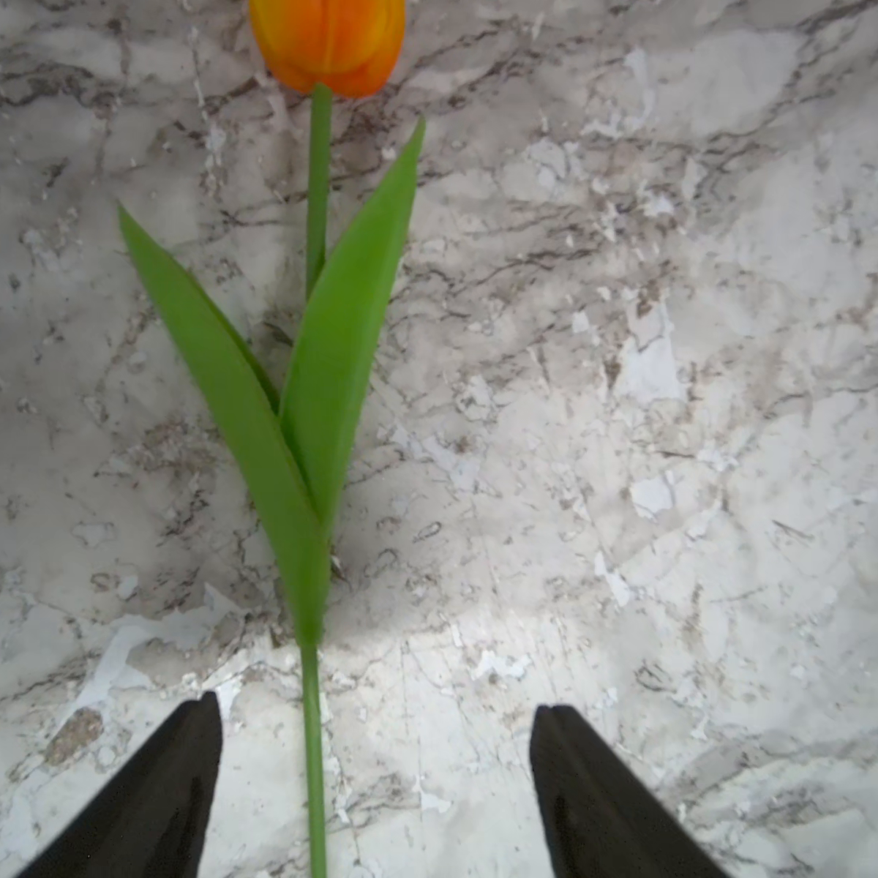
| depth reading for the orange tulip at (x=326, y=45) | 10.0 cm |
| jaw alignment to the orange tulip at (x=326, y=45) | Left by 1.0 cm and up by 11.1 cm |
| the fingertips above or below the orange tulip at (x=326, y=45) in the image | Below |
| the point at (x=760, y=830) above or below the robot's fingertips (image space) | Below |
